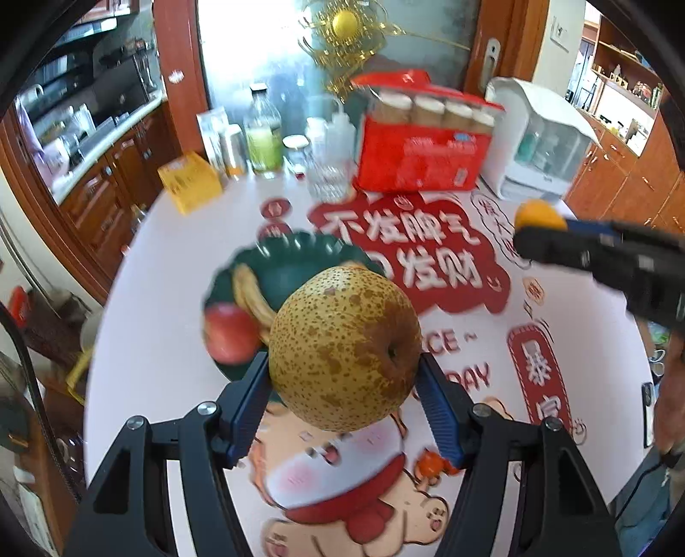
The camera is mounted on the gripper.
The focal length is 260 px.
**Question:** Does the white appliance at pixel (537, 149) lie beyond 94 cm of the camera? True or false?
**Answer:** false

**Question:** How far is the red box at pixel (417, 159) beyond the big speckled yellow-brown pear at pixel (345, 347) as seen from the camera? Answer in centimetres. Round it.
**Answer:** 34 cm behind.

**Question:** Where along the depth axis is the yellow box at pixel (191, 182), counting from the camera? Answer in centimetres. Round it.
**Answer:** 43 cm from the camera.

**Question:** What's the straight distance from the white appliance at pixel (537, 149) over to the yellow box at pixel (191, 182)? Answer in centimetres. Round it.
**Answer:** Roughly 75 cm in a straight line.

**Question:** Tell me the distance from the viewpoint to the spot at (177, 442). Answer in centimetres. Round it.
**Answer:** I'd estimate 6 cm.

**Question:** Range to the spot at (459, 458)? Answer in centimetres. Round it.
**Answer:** Depth: 6 cm.

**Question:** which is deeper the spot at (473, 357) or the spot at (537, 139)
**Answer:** The spot at (537, 139) is the more distant one.

